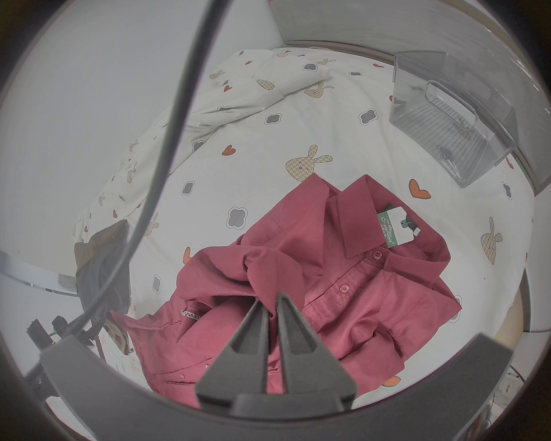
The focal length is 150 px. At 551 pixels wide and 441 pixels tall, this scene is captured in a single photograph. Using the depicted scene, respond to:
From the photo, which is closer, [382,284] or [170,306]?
[382,284]

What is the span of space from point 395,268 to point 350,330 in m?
0.089

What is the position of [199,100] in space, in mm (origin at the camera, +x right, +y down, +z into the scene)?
(-293, -463, 435)

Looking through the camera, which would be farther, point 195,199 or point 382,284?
point 195,199

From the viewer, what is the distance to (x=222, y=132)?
38.6 cm

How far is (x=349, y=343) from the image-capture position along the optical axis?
0.396ft

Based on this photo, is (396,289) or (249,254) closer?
(249,254)

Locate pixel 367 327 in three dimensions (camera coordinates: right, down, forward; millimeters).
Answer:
(104, 120, 129)

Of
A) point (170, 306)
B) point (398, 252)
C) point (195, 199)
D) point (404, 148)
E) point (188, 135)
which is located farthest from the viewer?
point (188, 135)

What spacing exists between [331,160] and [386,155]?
101 millimetres

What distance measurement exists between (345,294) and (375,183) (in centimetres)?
15.7

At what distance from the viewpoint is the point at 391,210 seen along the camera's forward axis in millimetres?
172

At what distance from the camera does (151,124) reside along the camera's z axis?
58.3 centimetres

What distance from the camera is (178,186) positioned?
1.229 feet

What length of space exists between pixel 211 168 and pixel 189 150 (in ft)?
0.491

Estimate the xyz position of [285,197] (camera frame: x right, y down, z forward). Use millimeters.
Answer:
(16, -38, 232)

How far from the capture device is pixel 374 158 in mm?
219

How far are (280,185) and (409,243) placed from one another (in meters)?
0.221

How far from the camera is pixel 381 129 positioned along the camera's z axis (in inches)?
9.01

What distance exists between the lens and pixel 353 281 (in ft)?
0.565

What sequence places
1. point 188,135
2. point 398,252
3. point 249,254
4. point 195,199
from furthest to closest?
point 188,135 > point 195,199 > point 398,252 > point 249,254

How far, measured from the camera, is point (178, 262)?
28.7 centimetres

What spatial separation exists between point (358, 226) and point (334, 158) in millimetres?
136
